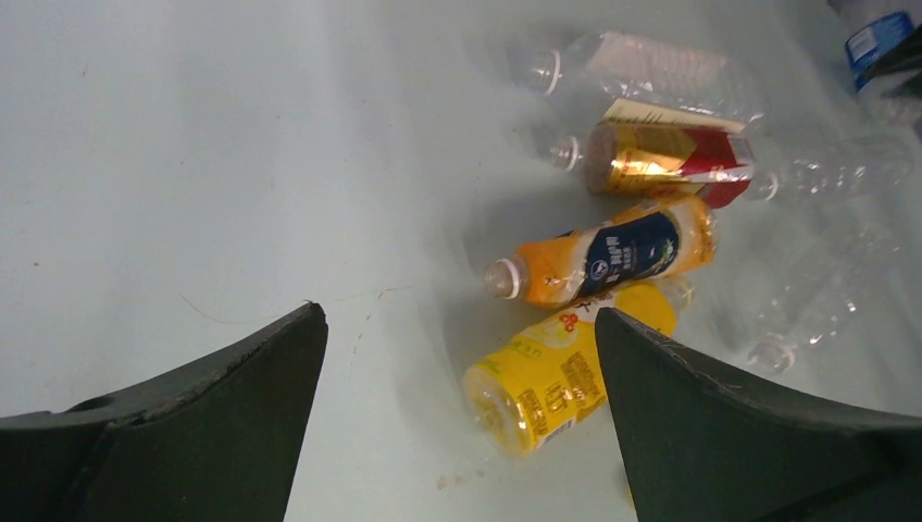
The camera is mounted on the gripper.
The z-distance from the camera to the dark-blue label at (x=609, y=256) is 35.4 cm.
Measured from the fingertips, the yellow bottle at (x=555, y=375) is 18.0 cm away.
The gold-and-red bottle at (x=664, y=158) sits 33.0 cm from the gripper's fingertips.
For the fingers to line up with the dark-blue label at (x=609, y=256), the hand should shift 11.3 cm right.
